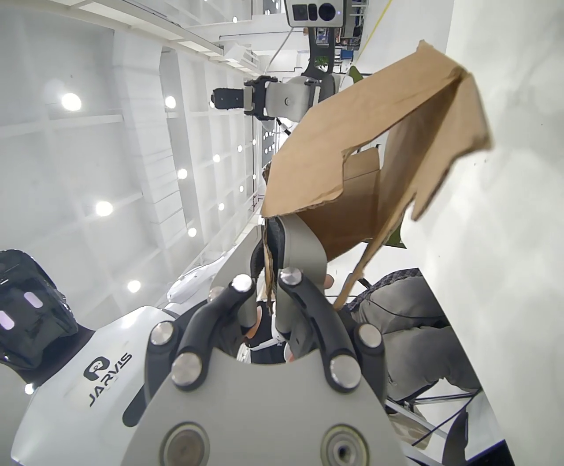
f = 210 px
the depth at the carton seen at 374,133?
0.08 m, roughly.
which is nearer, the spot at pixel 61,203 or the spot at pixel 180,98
The closer one is the spot at pixel 61,203.
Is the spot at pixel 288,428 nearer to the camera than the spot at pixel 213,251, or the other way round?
I'd say the spot at pixel 288,428.
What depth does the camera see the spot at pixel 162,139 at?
Roughly 4.43 m from the viewpoint.
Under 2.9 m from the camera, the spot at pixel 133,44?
Nope
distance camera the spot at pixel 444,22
Close to 1.30 m.
